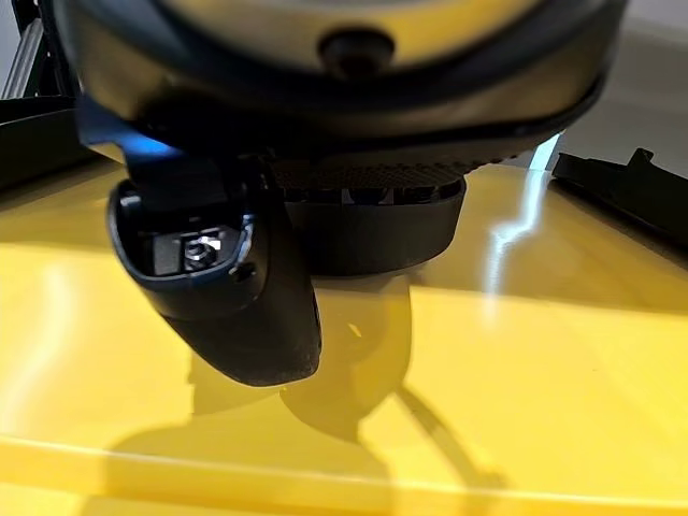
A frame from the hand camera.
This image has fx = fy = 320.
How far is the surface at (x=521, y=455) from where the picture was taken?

0.09 m.

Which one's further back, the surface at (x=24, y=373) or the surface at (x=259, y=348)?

The surface at (x=24, y=373).

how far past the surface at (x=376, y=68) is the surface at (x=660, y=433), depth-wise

0.06 m.

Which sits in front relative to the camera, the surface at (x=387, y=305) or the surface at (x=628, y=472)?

The surface at (x=628, y=472).

